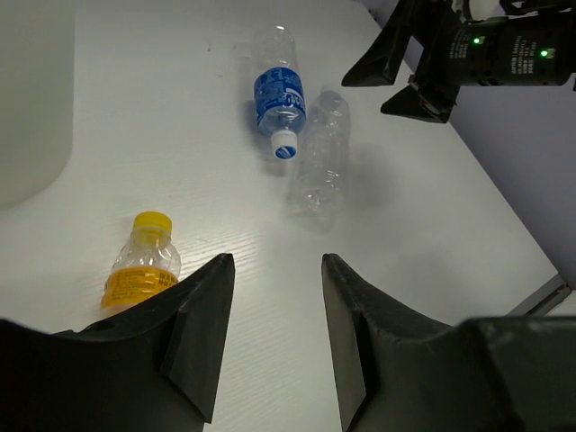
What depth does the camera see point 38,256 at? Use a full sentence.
Point 38,256 has a depth from the camera of 28.3cm.
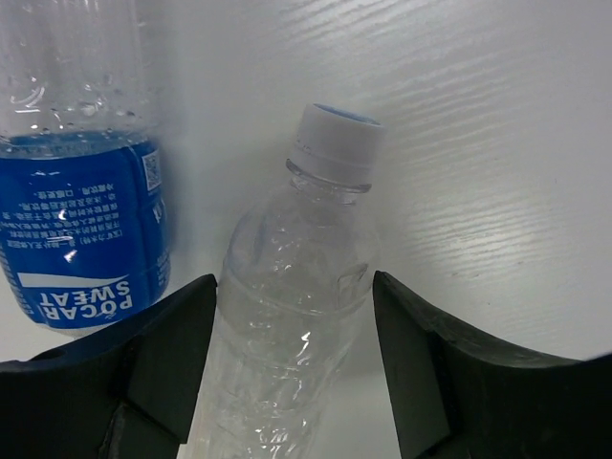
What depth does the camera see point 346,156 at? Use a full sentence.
Point 346,156 has a depth from the camera of 16.5cm.
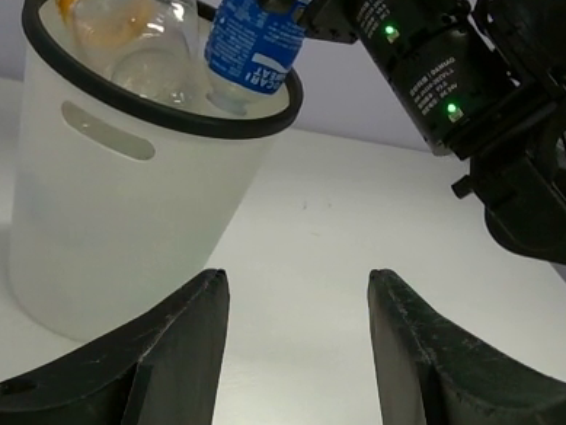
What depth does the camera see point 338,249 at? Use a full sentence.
Point 338,249 has a depth from the camera of 71.6cm.
